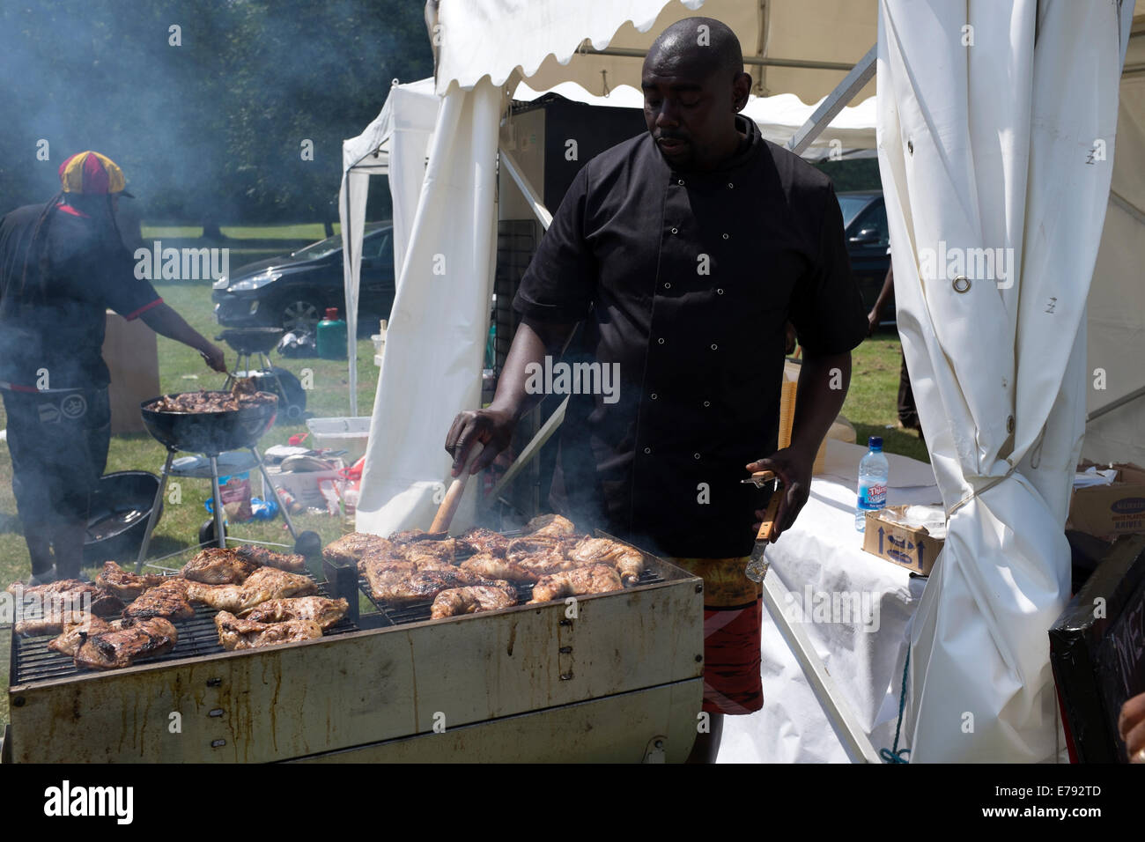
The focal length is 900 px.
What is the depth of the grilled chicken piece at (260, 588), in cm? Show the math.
Edge pixels: (189, 600), (310, 577)
Physical size ≈ 30.0 cm
Size in the image = √((310 − 189)² + (600 − 577)²) = 123 px
Distance from the camera = focal length × physical size / size in the image = 900 × 30.0 / 123 = 219.5 cm
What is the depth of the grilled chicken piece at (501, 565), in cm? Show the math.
Edge pixels: (466, 559), (537, 580)
Physical size ≈ 19.2 cm
Size in the image = √((537 − 466)² + (580 − 559)²) = 74 px
Distance from the camera = focal length × physical size / size in the image = 900 × 19.2 / 74 = 233.5 cm
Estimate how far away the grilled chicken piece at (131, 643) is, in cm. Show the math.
Edge pixels: (74, 662), (174, 626)
Physical size ≈ 21.7 cm
Size in the image = √((174 − 74)² + (662 − 626)²) = 106 px
Distance from the camera = focal length × physical size / size in the image = 900 × 21.7 / 106 = 184.2 cm
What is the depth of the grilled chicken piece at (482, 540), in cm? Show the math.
Edge pixels: (455, 542), (509, 540)
Physical size ≈ 15.4 cm
Size in the image = √((509 − 455)² + (542 − 540)²) = 54 px
Distance from the camera = focal length × physical size / size in the image = 900 × 15.4 / 54 = 256.7 cm
